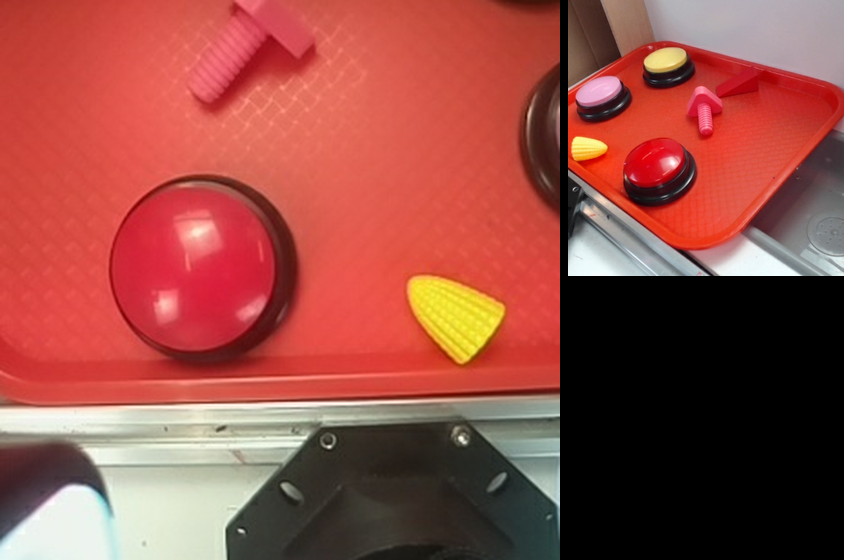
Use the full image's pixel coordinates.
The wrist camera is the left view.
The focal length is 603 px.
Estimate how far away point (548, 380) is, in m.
0.276
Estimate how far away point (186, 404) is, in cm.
28.9
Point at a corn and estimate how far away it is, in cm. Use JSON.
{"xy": [455, 317], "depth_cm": 27.1}
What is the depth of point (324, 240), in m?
0.294
